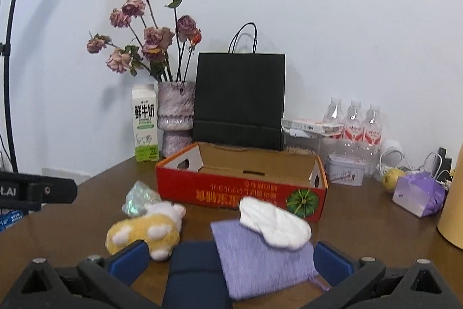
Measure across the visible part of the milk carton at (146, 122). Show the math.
Physical span ≈ 7.4 cm
Opposite edges: (132, 123), (157, 122)
Span in the image = √((157 - 132)² + (123 - 122)²) = 25 px
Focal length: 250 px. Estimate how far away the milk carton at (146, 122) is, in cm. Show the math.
Distance from the camera = focal length · physical span / span in the image = 250 · 7.4 / 25 = 74.0 cm
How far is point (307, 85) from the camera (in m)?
0.711
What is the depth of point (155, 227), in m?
0.313
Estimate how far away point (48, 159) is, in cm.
108.9
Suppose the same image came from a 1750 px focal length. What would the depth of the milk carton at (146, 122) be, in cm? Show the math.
Distance from the camera = focal length · physical span / span in the image = 1750 · 7.4 / 25 = 518.0 cm
